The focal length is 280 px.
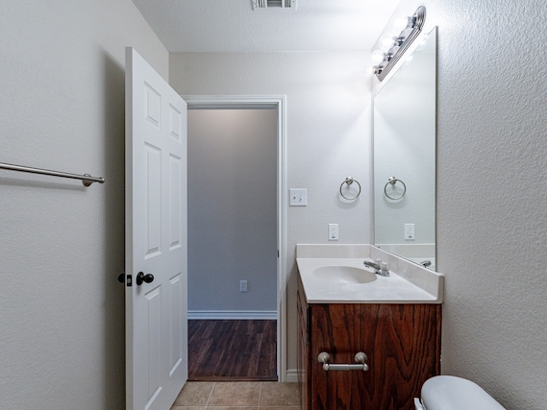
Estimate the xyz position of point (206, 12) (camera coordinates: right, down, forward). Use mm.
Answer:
(-378, -1087, 1616)

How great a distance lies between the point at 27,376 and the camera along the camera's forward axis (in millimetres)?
916

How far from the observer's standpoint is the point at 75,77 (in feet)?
3.71

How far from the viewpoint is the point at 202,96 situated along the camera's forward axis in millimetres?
2024

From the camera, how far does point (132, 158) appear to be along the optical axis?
1.29m

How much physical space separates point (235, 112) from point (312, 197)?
156cm

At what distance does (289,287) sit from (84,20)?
5.87ft

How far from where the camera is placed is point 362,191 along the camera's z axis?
1957 mm

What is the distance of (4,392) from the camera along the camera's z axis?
2.78 ft

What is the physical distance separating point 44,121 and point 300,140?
4.56 feet

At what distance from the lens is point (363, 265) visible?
1.74 m

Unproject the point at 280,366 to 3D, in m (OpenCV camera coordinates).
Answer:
(0.05, 1.13, 1.97)

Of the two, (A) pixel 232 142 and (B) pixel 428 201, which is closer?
(B) pixel 428 201

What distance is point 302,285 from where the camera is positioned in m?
1.40

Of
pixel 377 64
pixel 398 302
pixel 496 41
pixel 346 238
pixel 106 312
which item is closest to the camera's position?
pixel 496 41

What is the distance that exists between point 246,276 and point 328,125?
1.84 m

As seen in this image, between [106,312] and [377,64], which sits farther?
[377,64]

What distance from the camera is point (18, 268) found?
2.94ft

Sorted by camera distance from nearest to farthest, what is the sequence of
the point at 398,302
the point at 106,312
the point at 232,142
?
the point at 398,302 < the point at 106,312 < the point at 232,142

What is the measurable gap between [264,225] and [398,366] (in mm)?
2067

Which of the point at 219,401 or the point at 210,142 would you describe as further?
the point at 210,142

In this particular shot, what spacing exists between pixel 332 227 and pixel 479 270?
1.10m

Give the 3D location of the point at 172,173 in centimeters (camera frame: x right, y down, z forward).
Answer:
(-61, -19, 176)
